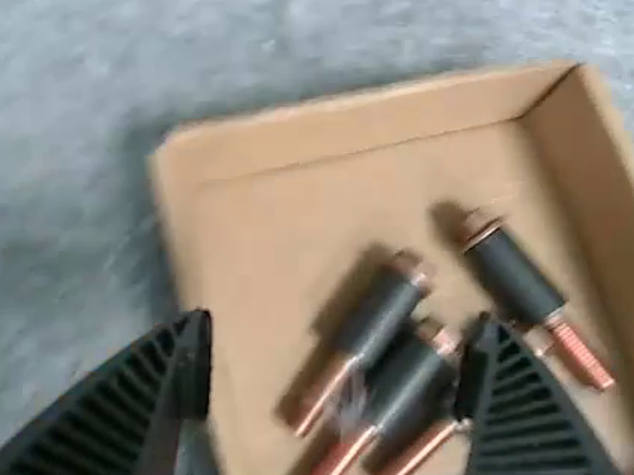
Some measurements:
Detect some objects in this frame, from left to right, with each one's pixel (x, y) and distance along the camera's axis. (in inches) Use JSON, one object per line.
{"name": "black copper bolt", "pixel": [394, 293], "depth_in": 8.8}
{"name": "black copper bolt", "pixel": [513, 280], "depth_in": 9.0}

